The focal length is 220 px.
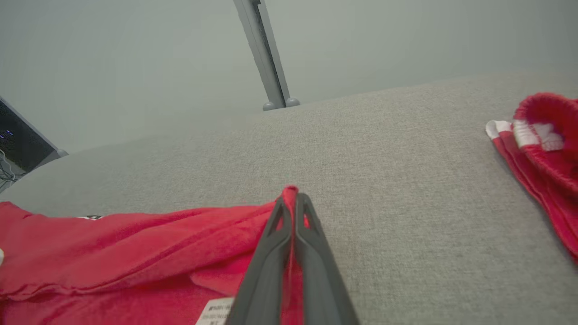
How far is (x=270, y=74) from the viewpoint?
62.3 centimetres

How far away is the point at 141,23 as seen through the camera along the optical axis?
0.562 meters

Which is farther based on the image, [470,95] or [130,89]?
[130,89]

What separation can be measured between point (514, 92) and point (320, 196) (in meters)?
0.244

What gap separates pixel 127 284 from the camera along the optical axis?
0.453 ft

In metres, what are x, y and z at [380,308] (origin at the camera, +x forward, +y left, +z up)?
(0.115, -0.049, -0.068)

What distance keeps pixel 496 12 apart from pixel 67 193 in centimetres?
85.7

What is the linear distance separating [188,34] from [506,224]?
713mm

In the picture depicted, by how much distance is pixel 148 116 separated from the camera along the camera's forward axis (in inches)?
30.42

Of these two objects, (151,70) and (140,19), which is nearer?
(140,19)

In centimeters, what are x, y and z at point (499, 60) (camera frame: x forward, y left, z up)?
(50.0, -50.4, 28.4)

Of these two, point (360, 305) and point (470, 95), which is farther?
point (470, 95)

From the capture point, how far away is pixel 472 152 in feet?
0.570

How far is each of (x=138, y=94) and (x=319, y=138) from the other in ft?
2.434

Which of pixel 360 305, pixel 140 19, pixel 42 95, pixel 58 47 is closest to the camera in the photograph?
pixel 360 305

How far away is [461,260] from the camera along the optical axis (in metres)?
0.121

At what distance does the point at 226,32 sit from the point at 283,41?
147 millimetres

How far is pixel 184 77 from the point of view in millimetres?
654

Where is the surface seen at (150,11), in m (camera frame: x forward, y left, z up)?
(0.539, 0.344, 0.423)

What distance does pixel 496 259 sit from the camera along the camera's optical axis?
0.383 feet

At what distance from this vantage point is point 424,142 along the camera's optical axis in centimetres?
19.6

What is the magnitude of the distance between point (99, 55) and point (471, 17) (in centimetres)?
97.3

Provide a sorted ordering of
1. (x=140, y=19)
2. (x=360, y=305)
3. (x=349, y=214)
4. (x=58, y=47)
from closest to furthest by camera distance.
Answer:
(x=360, y=305) < (x=349, y=214) < (x=140, y=19) < (x=58, y=47)
